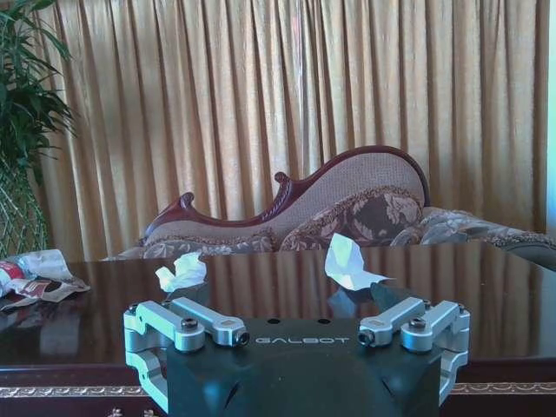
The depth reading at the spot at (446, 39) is 2.29 m.
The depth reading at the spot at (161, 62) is 2.45 m.
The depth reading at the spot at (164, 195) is 2.58 m.
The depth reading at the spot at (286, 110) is 2.40 m.
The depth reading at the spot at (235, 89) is 2.42 m.
